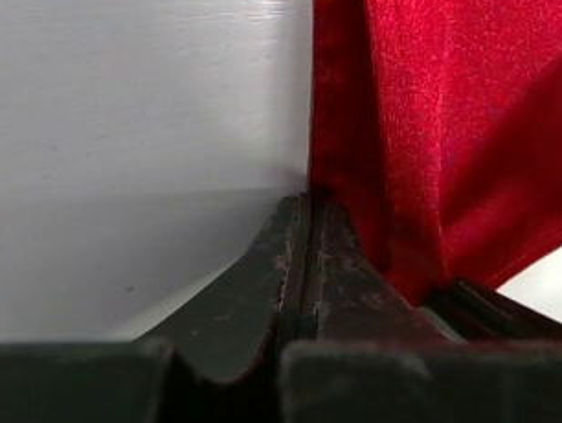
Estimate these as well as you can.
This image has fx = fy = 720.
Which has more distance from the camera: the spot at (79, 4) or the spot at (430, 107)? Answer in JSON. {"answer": "spot at (430, 107)"}
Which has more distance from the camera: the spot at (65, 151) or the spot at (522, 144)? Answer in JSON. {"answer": "spot at (522, 144)"}
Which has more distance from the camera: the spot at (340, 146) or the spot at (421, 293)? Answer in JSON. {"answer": "spot at (421, 293)"}
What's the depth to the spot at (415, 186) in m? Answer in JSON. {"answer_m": 0.156}
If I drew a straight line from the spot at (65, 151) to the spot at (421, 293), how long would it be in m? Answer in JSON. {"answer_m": 0.098}
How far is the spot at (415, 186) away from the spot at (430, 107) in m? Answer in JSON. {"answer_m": 0.018}
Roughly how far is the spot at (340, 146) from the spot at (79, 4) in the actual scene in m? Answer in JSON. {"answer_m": 0.061}
